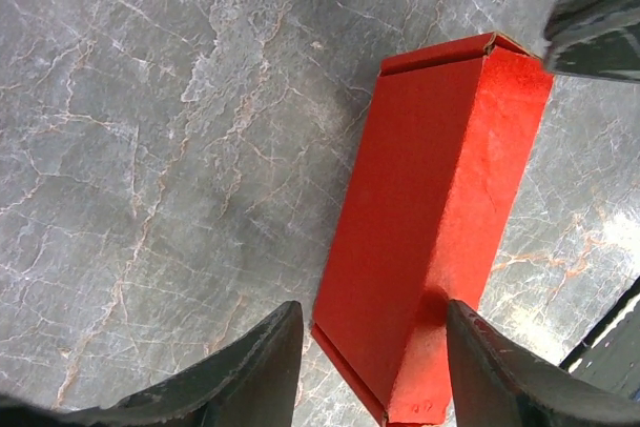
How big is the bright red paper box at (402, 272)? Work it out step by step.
True span ≈ 13.0 cm
Opposite edges: (361, 401), (479, 36)
Span in the image = √((479 − 361)² + (401 − 36)²) = 384 px
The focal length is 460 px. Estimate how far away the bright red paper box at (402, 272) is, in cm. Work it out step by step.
Depth = focal length × true span / span in the image = 460 × 13.0 / 384 = 15.6 cm
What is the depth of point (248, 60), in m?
0.186
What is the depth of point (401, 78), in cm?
18.0
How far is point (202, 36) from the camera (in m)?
0.179
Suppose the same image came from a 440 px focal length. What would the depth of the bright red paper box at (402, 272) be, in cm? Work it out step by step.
Depth = focal length × true span / span in the image = 440 × 13.0 / 384 = 14.9 cm
